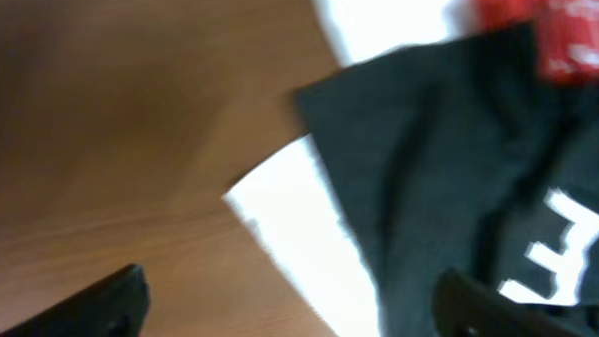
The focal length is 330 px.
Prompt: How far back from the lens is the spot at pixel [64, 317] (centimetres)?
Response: 6.2 centimetres

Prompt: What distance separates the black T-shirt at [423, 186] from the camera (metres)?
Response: 0.245 metres

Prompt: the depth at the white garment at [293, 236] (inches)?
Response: 9.3 inches

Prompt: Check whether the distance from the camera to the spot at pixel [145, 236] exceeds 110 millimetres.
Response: Yes

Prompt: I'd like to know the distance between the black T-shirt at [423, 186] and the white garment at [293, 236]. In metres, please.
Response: 0.104 metres

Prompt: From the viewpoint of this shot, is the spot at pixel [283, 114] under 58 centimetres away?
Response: Yes

